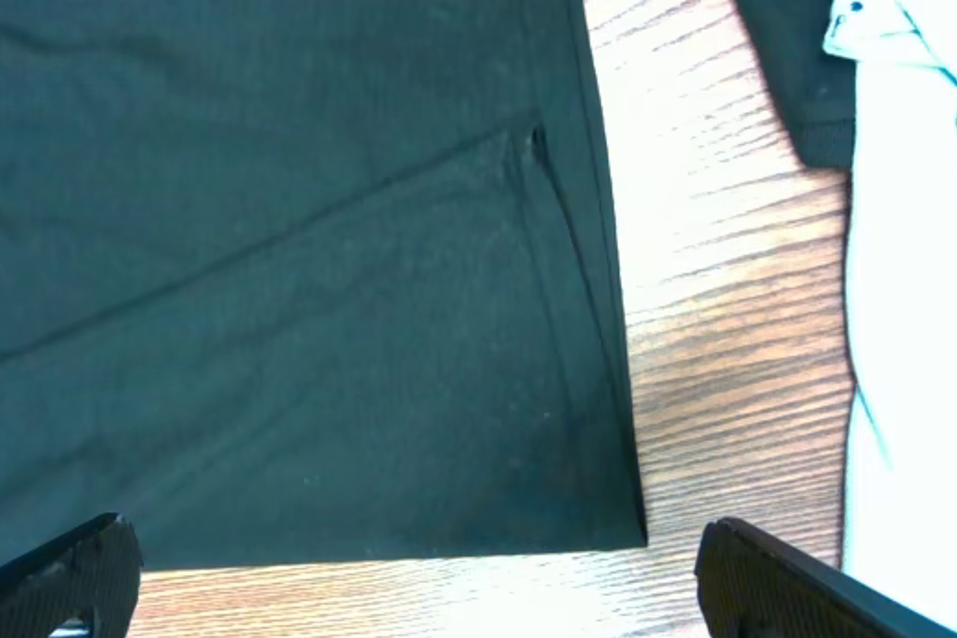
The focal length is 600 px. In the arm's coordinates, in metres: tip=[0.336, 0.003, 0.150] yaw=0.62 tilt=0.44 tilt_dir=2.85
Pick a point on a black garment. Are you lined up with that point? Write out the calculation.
Black garment: at (227, 314)
Going straight down, the gripper lands at: (526, 384)
Offset right in the picture ≈ -0.144 m
Offset up in the picture ≈ 0.025 m
Picture right, in the arm's axes = (cos(yaw), sin(yaw)) = (cos(0.62), sin(0.62)) = (0.814, 0.581)
Picture up, in the arm's axes = (-sin(yaw), cos(yaw)) = (-0.581, 0.814)
Move = offset right × picture right + offset up × picture up = -0.144 × (0.814, 0.581) + 0.025 × (-0.581, 0.814) = (-0.132, -0.063) m
Goal = tip + move = (0.336, 0.003) + (-0.132, -0.063) = (0.204, -0.060) m
Length of the move = √((-0.132)² + (-0.063)²) = 0.146 m
Lined up (within 0.02 m)? 0.146 ≥ 0.02, so no
